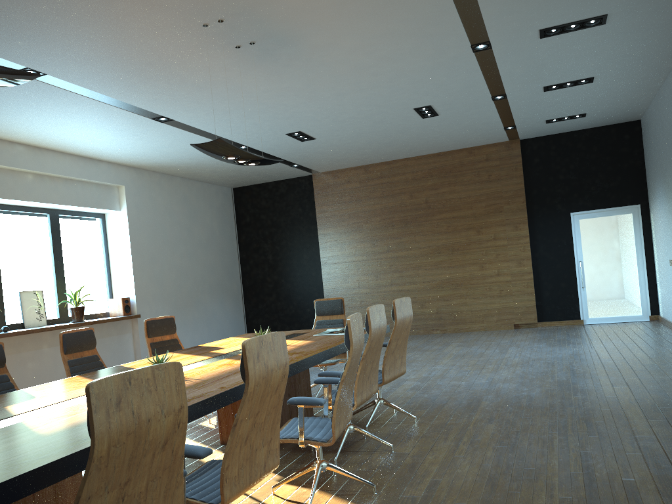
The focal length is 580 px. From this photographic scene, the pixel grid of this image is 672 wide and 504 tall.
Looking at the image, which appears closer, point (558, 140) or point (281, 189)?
point (558, 140)

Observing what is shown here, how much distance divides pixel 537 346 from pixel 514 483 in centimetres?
577

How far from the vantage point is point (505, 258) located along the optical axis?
11535 mm

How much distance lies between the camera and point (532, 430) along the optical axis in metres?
4.62

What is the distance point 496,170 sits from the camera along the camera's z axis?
1153 centimetres

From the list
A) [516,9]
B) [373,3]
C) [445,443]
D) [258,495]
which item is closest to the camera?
[258,495]

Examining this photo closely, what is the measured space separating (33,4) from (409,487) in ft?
15.0

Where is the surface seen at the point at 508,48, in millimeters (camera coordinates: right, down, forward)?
(1923, -2564, 6464)

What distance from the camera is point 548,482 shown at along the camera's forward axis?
3.52 meters

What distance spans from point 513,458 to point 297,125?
6222 millimetres

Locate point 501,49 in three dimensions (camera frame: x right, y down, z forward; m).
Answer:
(1.85, -2.56, 6.48)

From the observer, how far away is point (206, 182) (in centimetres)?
1268

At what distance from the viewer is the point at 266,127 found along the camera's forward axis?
8.76 metres

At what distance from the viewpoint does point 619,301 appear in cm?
1095

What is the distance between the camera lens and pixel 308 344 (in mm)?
5098

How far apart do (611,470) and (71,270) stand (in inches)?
343

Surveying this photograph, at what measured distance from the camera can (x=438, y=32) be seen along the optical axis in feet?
19.2

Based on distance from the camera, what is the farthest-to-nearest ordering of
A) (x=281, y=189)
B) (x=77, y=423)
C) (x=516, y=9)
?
(x=281, y=189), (x=516, y=9), (x=77, y=423)

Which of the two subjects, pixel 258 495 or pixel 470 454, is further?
pixel 470 454

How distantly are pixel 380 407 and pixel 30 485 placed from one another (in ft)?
13.9

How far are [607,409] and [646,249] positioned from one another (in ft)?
22.5

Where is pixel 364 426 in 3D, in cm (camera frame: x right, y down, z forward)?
(26, 133, 523)

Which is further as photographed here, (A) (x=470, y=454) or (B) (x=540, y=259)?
(B) (x=540, y=259)
